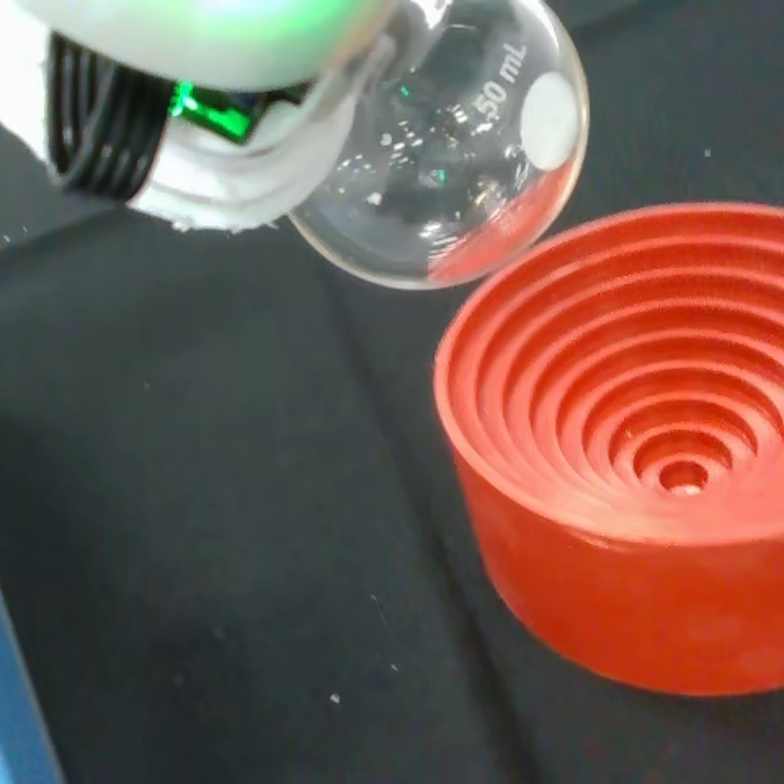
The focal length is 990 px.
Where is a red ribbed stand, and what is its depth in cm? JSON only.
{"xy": [614, 376], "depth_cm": 22.8}
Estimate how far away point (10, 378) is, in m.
0.351
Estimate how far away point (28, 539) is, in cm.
29.0
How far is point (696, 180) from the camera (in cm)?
31.3
